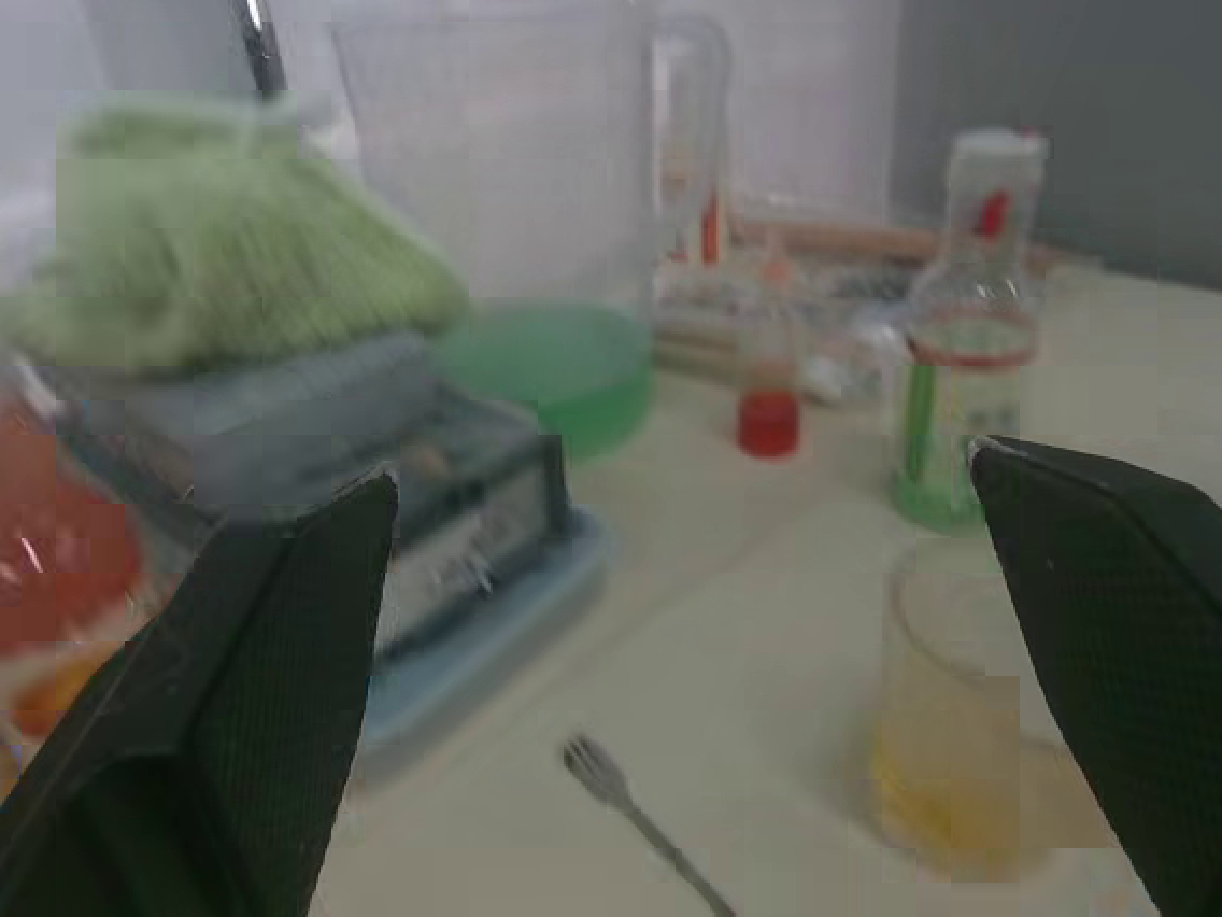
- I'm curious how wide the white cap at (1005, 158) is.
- 3.9 centimetres
